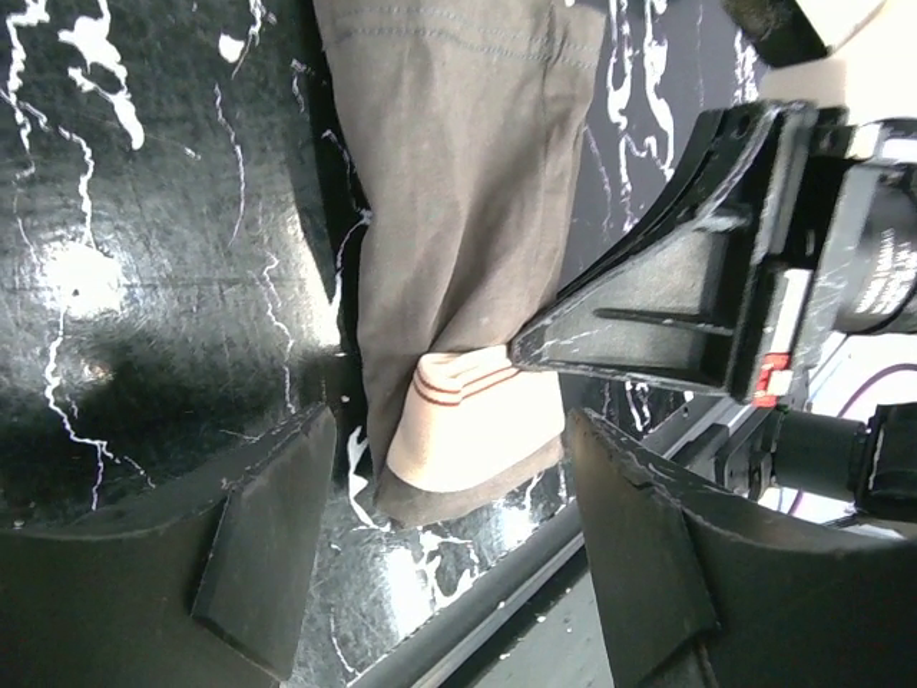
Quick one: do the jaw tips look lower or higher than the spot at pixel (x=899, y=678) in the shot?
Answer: Higher.
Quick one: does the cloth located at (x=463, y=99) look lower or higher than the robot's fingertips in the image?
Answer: Higher.
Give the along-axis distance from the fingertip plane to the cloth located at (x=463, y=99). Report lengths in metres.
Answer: 0.081
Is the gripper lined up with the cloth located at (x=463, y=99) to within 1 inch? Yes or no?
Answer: No.
